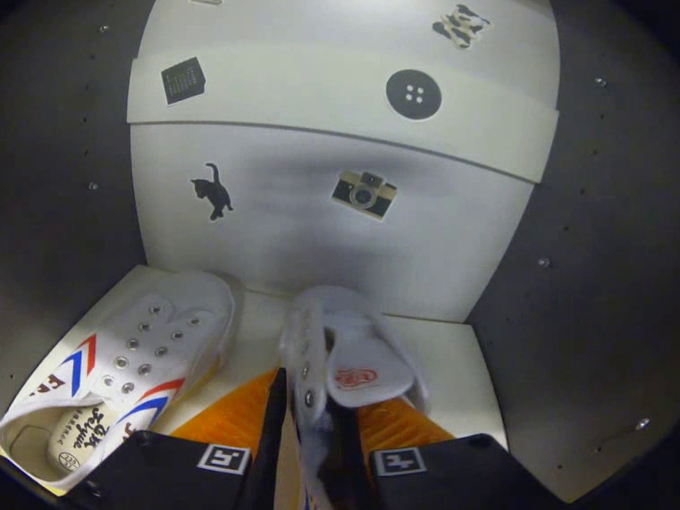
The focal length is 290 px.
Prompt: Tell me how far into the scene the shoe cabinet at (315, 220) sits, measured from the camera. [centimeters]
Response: Approximately 23.4 centimeters

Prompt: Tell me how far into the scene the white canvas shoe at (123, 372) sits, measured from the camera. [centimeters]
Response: Approximately 11.6 centimeters

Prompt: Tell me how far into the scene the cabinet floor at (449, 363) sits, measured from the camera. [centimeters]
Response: Approximately 21.6 centimeters

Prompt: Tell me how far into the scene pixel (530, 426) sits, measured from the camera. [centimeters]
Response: Approximately 12.3 centimeters

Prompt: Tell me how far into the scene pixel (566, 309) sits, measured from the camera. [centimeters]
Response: Approximately 14.0 centimeters

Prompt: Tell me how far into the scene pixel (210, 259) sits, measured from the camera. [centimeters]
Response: Approximately 26.8 centimeters

